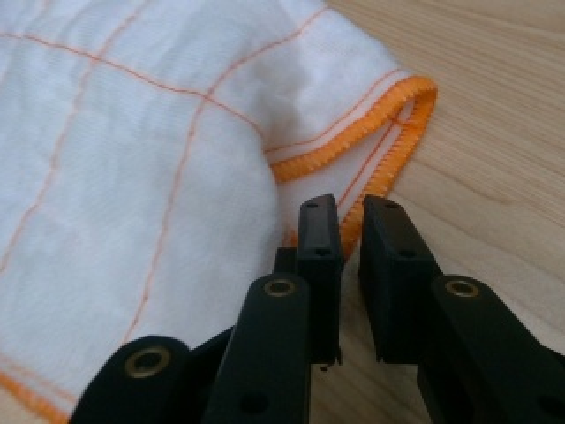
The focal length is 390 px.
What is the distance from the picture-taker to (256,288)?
0.071m

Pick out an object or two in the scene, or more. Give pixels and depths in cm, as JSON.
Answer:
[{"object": "hem", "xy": [361, 189], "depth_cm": 10.9}]

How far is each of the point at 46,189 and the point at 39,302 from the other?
1.13 inches

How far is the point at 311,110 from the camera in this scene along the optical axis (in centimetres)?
11.9

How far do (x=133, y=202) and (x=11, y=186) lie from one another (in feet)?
0.121

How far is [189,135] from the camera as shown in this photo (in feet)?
0.313

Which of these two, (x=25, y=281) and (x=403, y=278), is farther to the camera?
(x=25, y=281)

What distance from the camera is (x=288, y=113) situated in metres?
0.117

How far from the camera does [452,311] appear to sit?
6.2 centimetres

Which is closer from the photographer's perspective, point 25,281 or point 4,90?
point 25,281

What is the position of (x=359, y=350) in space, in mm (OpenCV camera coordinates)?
(21, 38, 103)

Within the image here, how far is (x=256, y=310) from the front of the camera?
0.214 feet

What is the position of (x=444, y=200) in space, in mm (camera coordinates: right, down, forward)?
(52, -4, 120)

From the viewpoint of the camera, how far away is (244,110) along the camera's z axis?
99 millimetres

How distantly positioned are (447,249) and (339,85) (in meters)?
0.061

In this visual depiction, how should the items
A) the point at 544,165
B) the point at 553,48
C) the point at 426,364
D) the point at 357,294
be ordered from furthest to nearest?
the point at 553,48
the point at 544,165
the point at 357,294
the point at 426,364

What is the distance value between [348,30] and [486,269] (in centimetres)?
8.8

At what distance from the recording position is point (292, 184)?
11.4cm
